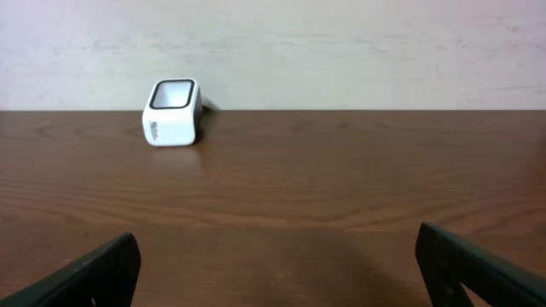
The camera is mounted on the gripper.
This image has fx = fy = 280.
How far is the surface at (493, 141) from where the picture was taken? I need it in m. 0.480
Please give distance of the surface at (470, 39) from the surface at (143, 58). I need it in m. 0.650
Has the surface at (282, 211) got more than 0.27 metres of space between it and the camera? yes
Check whether the distance from the camera to the surface at (143, 58) is below 0.3 metres. no
The surface at (188, 251) or the surface at (470, 39), which one's closer? surface at (188, 251)
